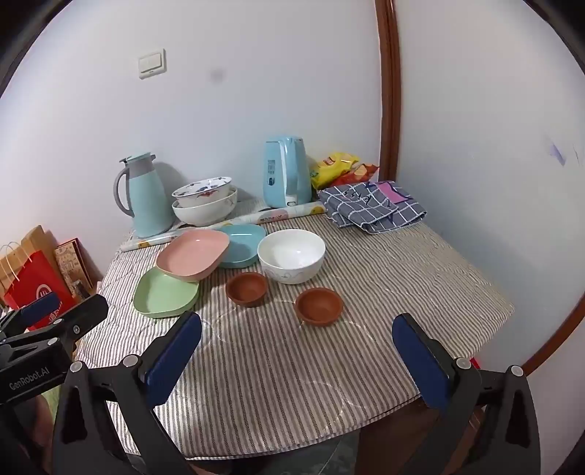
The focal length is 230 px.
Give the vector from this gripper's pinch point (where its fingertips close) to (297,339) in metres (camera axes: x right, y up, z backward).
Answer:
(0.000, -0.097, -0.186)

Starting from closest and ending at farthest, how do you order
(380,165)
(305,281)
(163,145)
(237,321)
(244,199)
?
(237,321), (305,281), (163,145), (244,199), (380,165)

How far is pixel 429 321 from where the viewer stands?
1.051 ft

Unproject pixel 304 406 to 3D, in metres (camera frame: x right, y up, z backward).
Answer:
(0.009, -0.197, -0.231)

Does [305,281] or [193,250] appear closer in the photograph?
[305,281]

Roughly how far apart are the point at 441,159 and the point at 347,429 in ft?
2.35

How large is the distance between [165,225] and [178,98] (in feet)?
1.29

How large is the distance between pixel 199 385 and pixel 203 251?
26.9 cm

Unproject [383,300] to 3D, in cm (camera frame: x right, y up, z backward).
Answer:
(15.1, -9.0, -36.6)

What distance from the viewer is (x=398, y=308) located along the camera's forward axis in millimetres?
351

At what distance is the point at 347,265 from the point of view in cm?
44.8

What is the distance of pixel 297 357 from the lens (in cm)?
29.0

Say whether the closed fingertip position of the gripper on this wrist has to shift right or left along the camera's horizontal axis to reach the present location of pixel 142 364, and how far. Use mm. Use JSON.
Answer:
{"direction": "left", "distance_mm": 60}

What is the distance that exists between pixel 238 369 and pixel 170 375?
0.769 feet

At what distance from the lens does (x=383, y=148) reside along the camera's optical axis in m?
0.77

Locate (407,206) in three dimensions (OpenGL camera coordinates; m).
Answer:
(0.315, 0.123, -0.580)

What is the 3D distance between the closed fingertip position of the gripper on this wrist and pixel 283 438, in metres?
0.20

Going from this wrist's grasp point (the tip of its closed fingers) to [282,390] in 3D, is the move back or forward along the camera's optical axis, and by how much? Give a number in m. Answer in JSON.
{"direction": "forward", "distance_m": 0.121}

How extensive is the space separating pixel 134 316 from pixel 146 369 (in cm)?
38.9

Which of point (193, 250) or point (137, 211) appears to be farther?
point (137, 211)

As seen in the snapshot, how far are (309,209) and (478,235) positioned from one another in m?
0.49

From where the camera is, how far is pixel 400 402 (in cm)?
22.0

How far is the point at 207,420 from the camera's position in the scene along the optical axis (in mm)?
208

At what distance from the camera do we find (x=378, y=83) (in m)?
0.64

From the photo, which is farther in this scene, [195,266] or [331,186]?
[331,186]

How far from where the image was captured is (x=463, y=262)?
0.44 meters

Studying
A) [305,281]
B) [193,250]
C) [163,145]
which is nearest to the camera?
[305,281]
